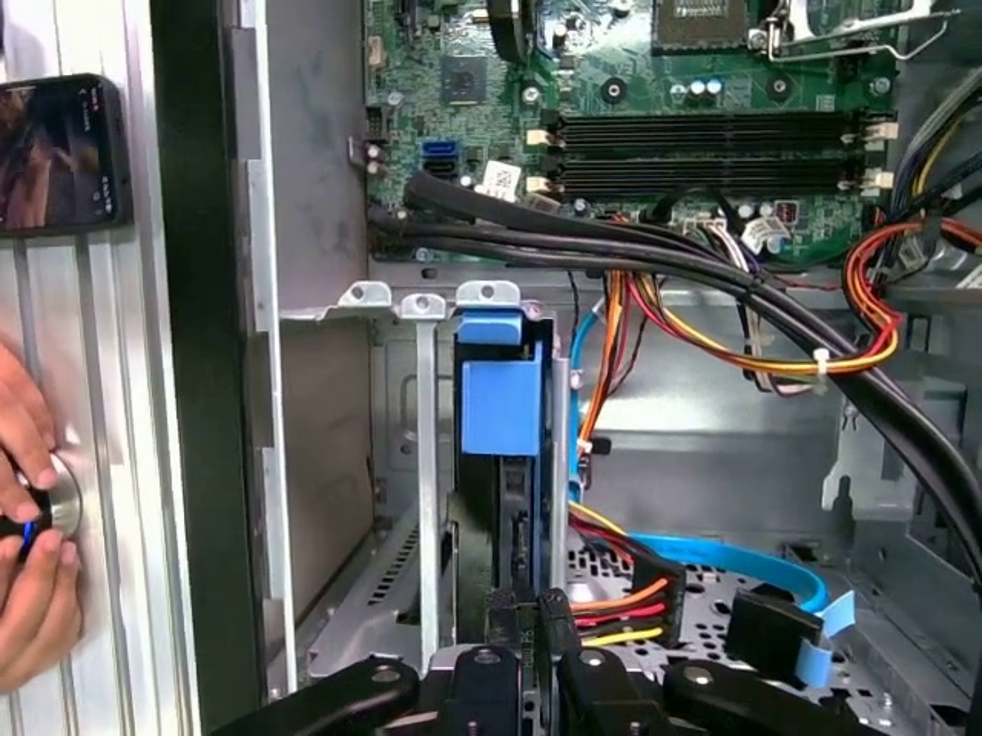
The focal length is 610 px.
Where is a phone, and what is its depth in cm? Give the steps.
Pixel: (63, 152)
Endpoints: (56, 77), (67, 233)
Apparent span = √((67 − 56)² + (233 − 77)²) = 156 px
Actual span ≈ 8.1 cm
Depth = focal length × actual span / apparent span = 610 × 8.1 / 156 = 31.7 cm
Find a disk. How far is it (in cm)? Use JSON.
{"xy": [504, 416], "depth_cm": 16.8}
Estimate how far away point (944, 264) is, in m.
0.256
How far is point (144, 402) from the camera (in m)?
0.351
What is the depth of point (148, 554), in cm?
36.5
